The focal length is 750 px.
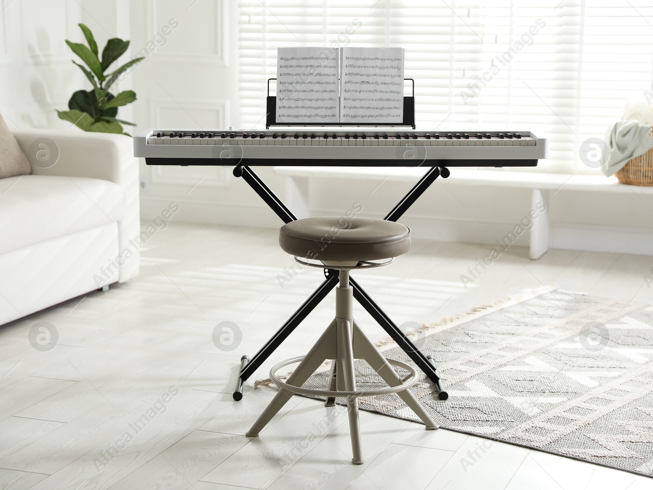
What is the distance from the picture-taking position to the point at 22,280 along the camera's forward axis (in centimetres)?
299

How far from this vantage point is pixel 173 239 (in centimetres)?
463

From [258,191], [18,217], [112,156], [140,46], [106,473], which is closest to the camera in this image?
[106,473]

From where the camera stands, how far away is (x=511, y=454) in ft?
6.64

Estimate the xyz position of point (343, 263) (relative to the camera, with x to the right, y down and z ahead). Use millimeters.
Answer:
(46, 50, 2020)

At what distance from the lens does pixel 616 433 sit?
7.00ft

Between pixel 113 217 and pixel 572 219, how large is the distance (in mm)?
2640

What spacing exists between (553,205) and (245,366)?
2.64 meters

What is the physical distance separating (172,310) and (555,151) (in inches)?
98.5

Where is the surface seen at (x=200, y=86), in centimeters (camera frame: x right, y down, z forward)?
(-85, -107, 503)

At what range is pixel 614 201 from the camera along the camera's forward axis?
4.34 metres

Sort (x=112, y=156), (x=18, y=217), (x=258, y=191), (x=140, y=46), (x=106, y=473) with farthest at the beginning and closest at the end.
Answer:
(x=140, y=46) > (x=112, y=156) > (x=18, y=217) > (x=258, y=191) > (x=106, y=473)

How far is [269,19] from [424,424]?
335 centimetres

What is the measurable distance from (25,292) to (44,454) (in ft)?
3.84

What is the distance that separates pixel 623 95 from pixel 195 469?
3.39 m

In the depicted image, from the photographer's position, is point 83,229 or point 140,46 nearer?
point 83,229

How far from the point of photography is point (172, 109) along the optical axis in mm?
5103

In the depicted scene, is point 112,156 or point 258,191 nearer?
point 258,191

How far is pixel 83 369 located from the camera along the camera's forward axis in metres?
2.60

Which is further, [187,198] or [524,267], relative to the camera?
[187,198]

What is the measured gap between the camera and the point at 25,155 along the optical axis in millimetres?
3535

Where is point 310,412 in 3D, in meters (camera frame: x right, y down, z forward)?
(-0.05, 0.51, 2.29)

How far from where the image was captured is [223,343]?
2869mm
